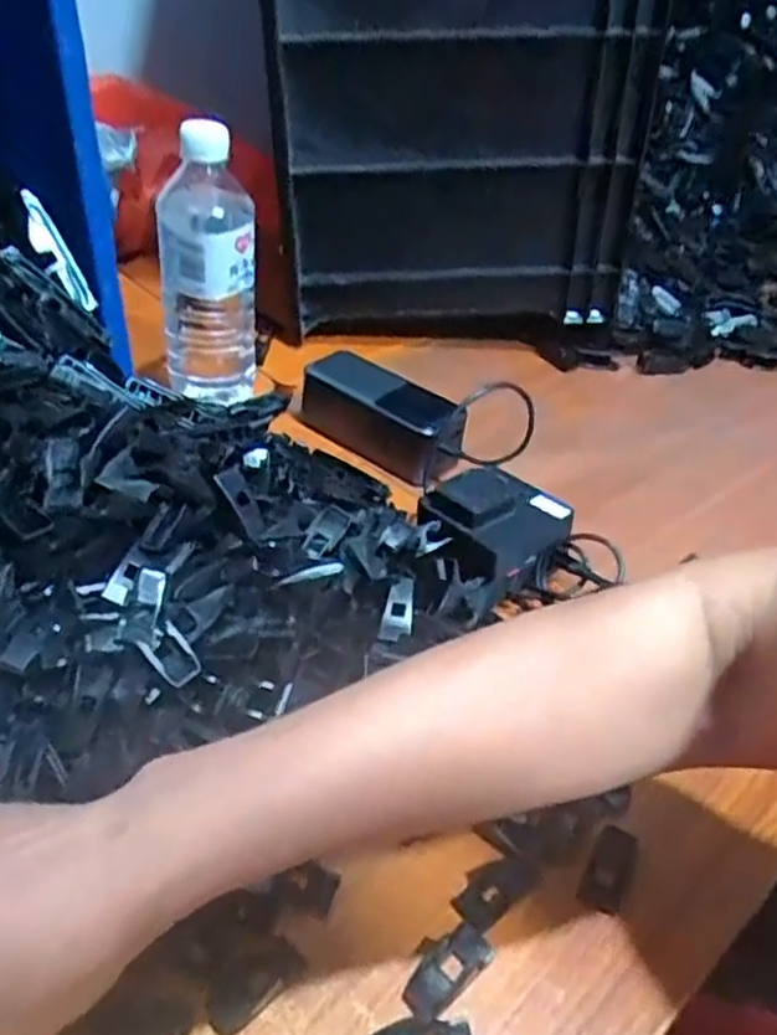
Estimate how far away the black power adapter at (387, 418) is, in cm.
61.4
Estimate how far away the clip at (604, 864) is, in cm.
37.8
